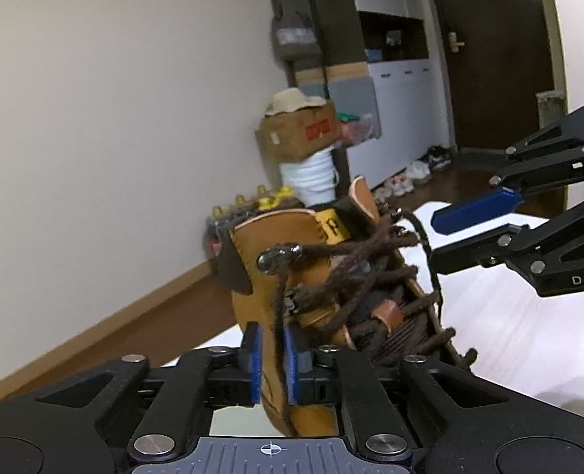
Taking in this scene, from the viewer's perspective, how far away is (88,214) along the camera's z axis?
1.51 m

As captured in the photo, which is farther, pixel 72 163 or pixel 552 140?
pixel 72 163

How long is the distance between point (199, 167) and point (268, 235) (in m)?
1.83

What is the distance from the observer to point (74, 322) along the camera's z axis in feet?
5.03

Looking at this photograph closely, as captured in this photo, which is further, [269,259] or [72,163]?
[72,163]

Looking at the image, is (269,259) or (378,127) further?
(378,127)

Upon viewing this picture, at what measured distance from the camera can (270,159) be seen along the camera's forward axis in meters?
2.25

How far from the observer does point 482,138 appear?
309.6cm

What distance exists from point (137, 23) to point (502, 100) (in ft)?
9.22

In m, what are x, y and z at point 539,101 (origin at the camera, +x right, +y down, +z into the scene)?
(1.828, -0.977, 2.355)

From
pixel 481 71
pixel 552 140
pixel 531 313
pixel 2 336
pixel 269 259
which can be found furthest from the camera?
pixel 481 71

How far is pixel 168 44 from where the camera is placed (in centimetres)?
164.9

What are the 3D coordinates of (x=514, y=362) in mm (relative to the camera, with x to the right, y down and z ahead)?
(175, 98, 261)

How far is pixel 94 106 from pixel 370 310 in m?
1.65

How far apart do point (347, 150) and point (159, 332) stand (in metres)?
1.44

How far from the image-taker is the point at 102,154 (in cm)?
151.7

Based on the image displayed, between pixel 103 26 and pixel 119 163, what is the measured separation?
0.63 m

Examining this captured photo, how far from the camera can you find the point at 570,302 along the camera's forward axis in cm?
30.1

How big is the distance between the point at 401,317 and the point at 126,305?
1.79 meters

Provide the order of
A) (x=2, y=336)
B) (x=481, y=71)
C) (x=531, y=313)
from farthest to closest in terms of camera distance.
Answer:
(x=481, y=71)
(x=2, y=336)
(x=531, y=313)

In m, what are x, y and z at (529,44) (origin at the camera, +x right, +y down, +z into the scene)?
(1.930, -1.516, 2.459)

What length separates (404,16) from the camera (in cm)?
255.8

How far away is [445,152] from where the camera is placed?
302.9cm
